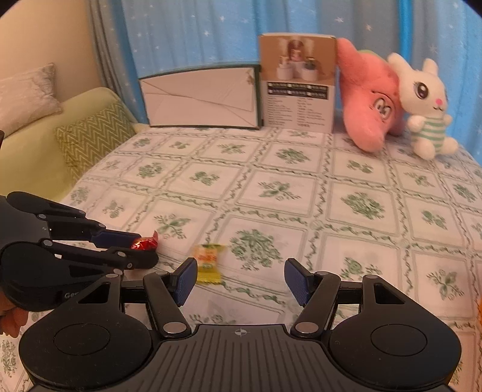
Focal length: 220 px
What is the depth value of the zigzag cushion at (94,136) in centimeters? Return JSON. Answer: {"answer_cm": 88.7}
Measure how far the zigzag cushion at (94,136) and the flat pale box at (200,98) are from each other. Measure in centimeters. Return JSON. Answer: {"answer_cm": 80.8}
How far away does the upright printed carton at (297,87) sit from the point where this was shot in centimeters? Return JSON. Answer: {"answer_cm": 34.6}
